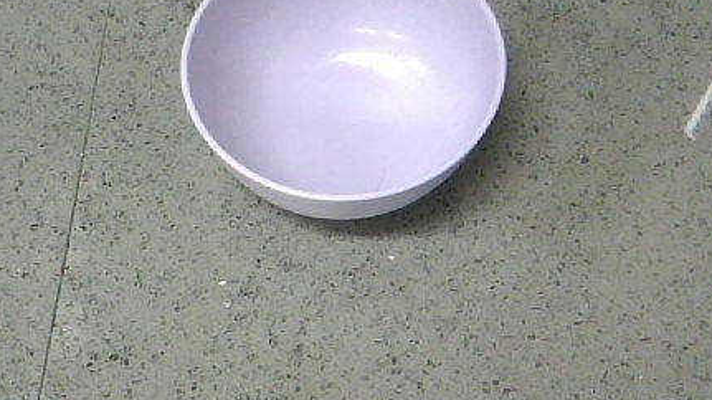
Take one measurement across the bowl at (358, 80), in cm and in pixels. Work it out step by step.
Physical size: about 13.1 cm
Endpoints: (182, 80), (504, 80)
Size in pixels = 504 - 182 = 322 px
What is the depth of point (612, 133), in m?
0.390
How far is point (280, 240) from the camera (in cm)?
37.3
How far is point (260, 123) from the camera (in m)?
0.377
